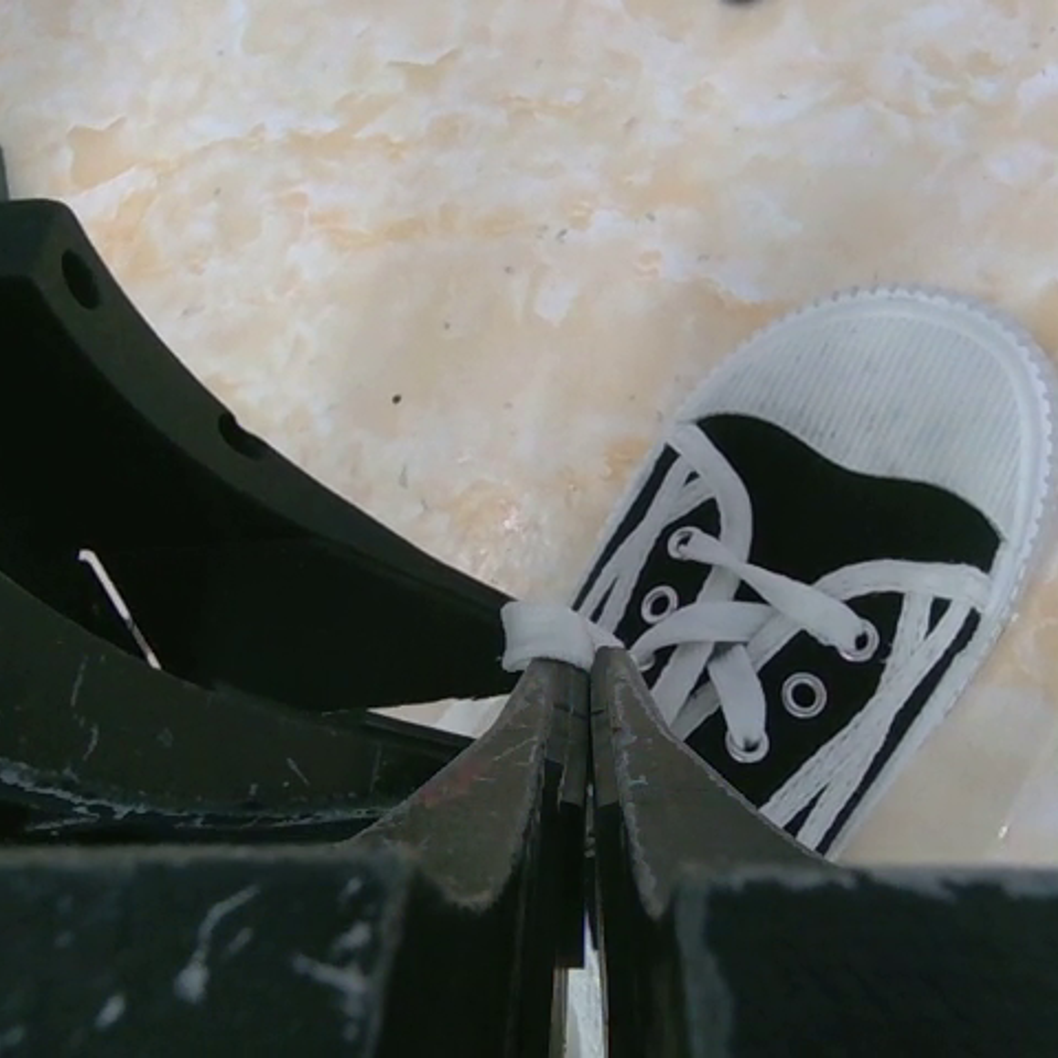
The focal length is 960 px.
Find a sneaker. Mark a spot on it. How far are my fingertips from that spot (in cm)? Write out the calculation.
Where the fingertips would meet: pixel (587, 667), depth ≈ 14.9 cm
Sneaker: pixel (823, 541), depth ≈ 20.0 cm
Ahead = object depth − fingertip depth = 20.0 − 14.9 = 5.1 cm
Right of the fingertips ≈ 4.8 cm
Down from the fingertips ≈ -1.9 cm
Straight-line distance = √(ahead² + right² + down²) = √(5.1² + 4.8² + (-1.9)²) = 7.3 cm
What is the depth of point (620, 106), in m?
0.289
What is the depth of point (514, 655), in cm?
17.3
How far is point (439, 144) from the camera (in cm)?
31.1
